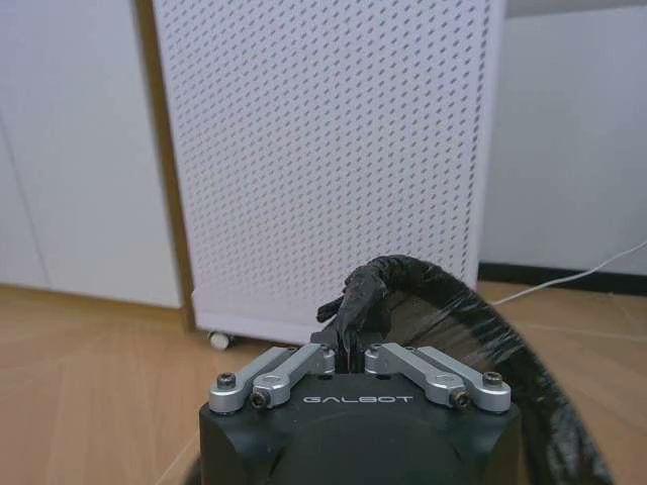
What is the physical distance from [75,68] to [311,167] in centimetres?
52.8

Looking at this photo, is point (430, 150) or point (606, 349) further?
point (606, 349)

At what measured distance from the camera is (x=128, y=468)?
59.2 centimetres

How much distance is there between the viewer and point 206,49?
65.1cm

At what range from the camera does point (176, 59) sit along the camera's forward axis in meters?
0.674

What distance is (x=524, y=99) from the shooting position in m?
0.990

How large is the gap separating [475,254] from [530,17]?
670 mm

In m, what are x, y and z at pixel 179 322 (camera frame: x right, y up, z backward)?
(-0.354, -0.180, -0.966)

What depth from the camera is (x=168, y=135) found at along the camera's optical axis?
2.577 feet

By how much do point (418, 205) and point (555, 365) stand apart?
1.539ft

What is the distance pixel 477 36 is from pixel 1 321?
4.089ft

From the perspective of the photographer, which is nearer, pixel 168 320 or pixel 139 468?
pixel 139 468

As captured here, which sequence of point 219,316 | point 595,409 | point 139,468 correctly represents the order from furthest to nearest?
point 219,316 → point 595,409 → point 139,468

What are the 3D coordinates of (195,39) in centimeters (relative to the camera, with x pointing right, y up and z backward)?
(-21.4, 34.5, -65.2)

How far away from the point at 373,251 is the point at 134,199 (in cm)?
51.8

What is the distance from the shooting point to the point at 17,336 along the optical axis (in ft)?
3.125

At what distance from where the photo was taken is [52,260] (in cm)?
97.6

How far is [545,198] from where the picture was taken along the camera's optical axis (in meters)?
1.049

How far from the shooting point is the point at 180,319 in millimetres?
957

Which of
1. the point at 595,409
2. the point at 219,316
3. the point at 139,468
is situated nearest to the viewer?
the point at 139,468

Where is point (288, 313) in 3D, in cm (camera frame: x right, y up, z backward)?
(-7.1, -12.7, -77.7)

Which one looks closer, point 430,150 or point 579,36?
point 430,150

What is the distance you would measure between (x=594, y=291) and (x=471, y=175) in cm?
73.5
